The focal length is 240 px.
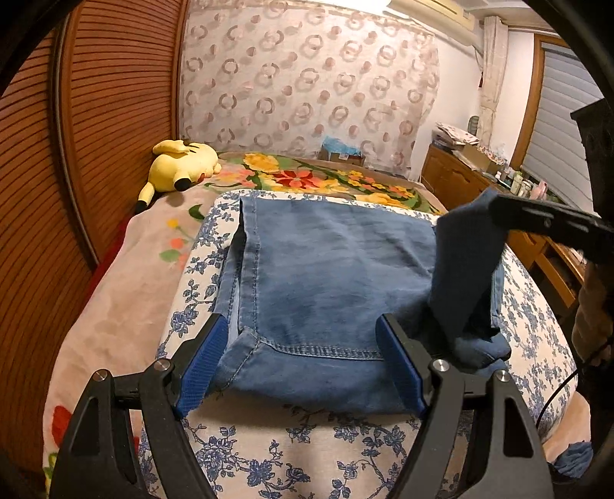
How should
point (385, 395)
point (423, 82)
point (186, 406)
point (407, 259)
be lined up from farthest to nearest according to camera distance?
point (423, 82)
point (407, 259)
point (385, 395)
point (186, 406)

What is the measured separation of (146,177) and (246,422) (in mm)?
909

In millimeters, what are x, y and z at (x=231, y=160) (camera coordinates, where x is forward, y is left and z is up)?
(1101, 347, 499)

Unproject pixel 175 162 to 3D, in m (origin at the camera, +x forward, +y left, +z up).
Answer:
(0.715, 0.444, 0.345)

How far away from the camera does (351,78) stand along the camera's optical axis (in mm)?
1450

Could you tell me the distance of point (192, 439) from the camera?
117 millimetres

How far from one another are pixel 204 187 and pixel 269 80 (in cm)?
129.3

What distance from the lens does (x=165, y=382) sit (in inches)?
2.49

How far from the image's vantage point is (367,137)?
5.850 feet

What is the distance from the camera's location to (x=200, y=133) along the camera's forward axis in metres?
1.668

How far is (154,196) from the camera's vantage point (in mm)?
759

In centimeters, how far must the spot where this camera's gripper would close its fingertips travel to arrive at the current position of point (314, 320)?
5.5

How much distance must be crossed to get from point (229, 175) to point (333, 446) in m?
1.020

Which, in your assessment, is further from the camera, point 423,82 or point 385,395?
point 423,82

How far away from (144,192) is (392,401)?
2.968ft

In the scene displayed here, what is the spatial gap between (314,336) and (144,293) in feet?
1.548

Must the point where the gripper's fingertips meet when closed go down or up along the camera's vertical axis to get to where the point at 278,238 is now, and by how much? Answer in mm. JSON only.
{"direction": "up", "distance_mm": 55}

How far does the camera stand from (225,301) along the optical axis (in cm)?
18.6

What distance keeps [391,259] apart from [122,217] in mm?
782

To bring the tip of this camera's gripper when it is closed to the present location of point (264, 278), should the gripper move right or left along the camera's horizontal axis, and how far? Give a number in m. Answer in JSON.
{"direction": "left", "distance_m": 0.031}

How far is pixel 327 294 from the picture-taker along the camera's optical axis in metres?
0.205

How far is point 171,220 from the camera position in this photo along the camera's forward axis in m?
0.610

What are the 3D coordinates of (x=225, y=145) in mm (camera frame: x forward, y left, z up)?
(1765, 625, 949)

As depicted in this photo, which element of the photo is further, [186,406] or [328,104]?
[328,104]

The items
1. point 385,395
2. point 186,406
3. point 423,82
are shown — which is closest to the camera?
point 186,406

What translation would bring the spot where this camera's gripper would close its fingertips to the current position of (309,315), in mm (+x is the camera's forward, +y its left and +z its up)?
(55, -7, -10)

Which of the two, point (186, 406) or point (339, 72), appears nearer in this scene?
point (186, 406)
